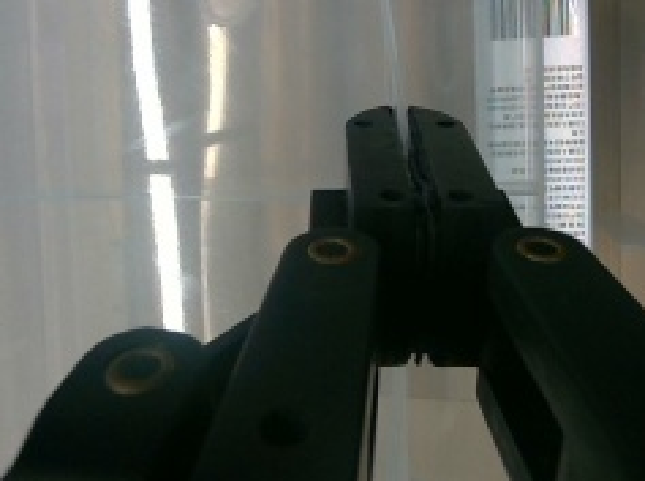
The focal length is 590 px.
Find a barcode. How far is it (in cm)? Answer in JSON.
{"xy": [513, 17], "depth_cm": 18.4}
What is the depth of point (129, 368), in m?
0.06
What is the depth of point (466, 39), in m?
0.19
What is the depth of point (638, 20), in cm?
25.9
